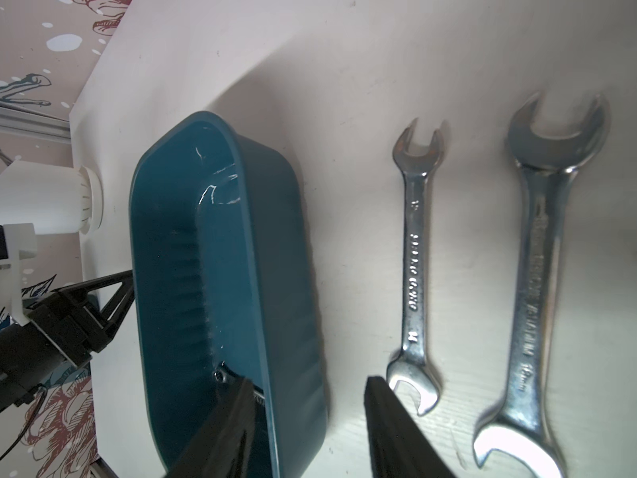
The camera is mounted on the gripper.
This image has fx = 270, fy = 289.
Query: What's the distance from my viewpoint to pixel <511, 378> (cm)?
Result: I'd estimate 13.1 cm.
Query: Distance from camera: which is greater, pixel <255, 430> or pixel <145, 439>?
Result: That would be pixel <145, 439>.
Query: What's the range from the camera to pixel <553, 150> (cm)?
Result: Around 12.0 cm.
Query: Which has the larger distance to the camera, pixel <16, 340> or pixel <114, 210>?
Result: I think pixel <114, 210>.
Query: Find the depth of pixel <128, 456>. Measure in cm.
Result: Roughly 42.3 cm.
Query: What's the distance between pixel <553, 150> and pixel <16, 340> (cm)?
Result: They're about 39.6 cm apart.
